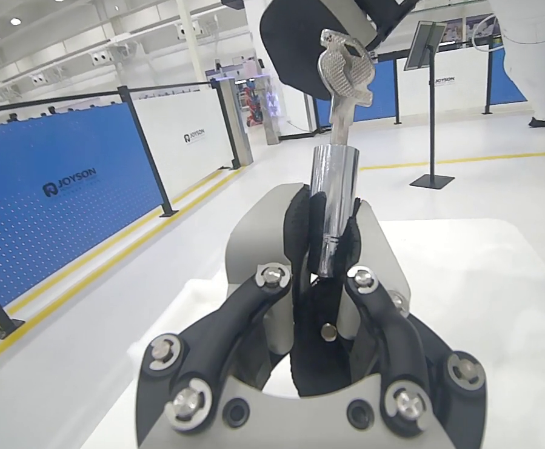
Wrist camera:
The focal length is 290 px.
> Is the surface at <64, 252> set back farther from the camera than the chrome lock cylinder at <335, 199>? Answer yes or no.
yes
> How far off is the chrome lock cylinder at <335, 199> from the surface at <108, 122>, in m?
2.711 metres
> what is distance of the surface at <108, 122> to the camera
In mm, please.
2341 millimetres
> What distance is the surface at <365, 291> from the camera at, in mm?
83 millimetres
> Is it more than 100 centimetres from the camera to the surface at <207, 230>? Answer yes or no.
yes
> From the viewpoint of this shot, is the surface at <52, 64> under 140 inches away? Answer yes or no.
no
